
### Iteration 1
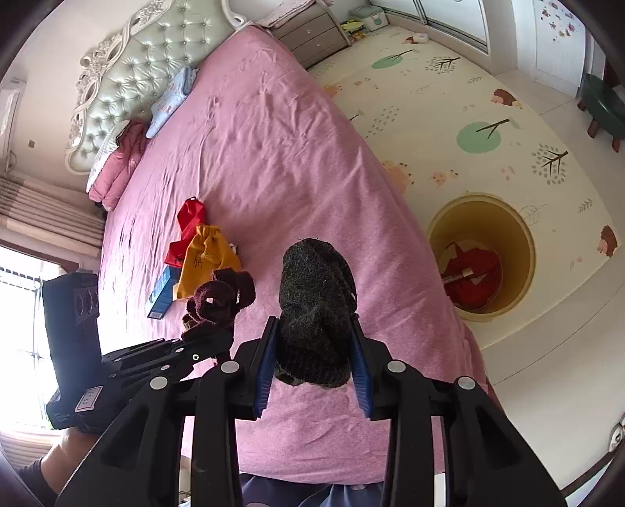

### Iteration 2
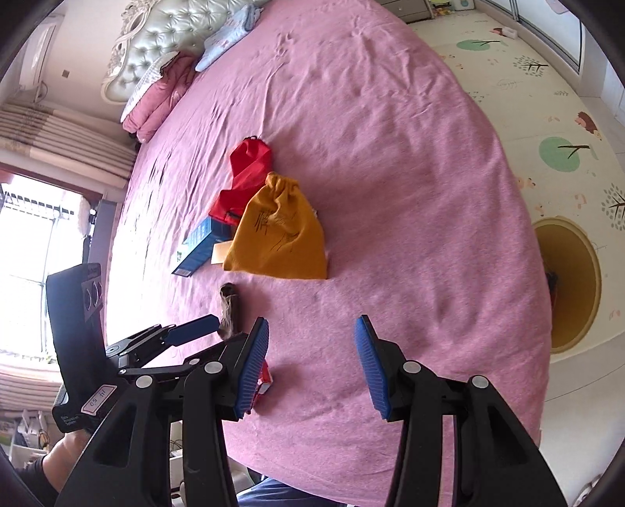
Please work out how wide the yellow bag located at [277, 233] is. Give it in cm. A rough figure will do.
approximately 11 centimeters
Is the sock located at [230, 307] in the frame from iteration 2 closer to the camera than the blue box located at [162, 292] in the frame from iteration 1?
yes
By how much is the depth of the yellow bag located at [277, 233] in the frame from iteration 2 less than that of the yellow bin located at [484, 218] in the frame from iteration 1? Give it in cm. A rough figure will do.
22 centimeters
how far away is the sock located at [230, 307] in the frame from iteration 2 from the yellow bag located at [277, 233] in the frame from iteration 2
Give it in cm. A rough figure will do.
approximately 15 centimeters
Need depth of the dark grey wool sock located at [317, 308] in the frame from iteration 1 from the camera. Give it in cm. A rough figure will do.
approximately 10 centimeters
